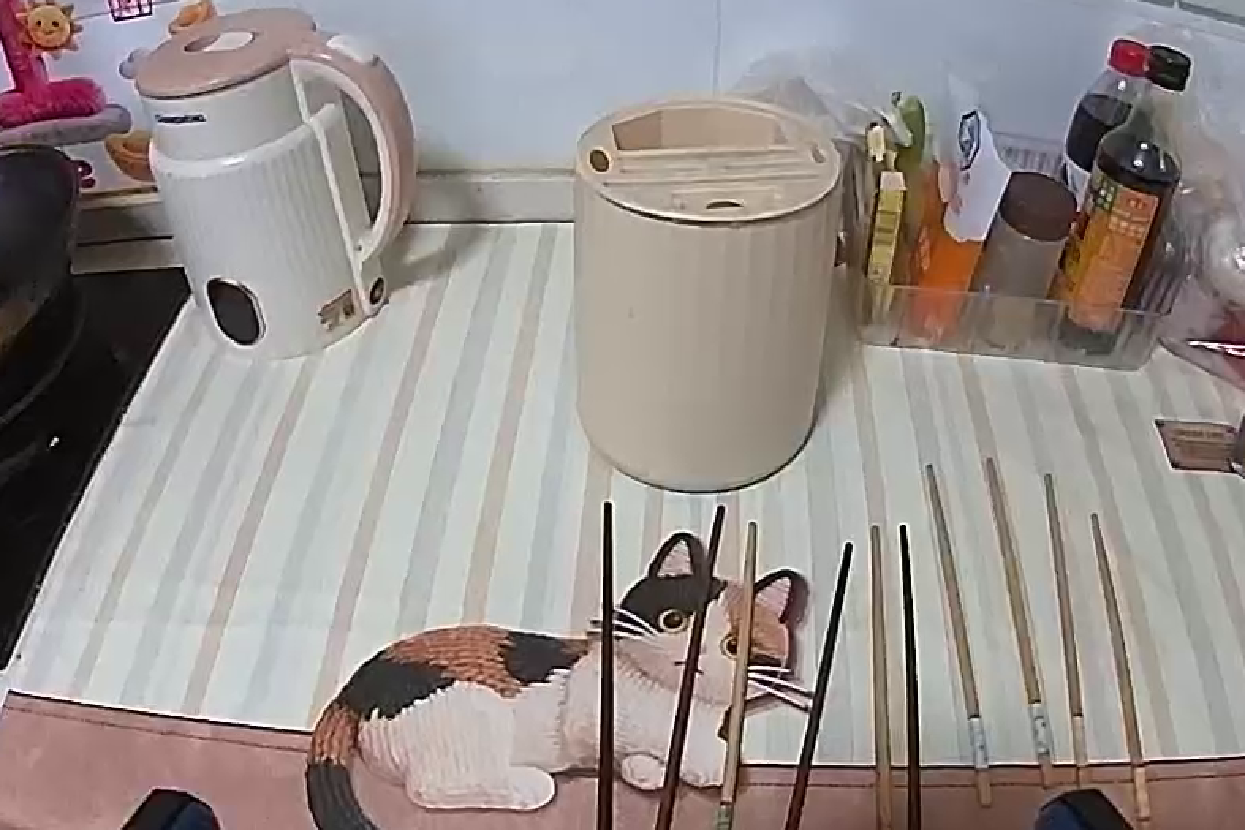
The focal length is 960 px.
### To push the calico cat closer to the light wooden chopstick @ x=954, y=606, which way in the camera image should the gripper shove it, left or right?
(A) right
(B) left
A

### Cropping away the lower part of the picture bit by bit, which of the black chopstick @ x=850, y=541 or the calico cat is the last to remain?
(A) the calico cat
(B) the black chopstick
B

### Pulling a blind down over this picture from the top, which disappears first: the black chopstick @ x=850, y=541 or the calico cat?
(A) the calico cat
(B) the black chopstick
B

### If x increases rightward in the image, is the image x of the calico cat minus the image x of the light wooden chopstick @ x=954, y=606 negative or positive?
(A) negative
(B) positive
A

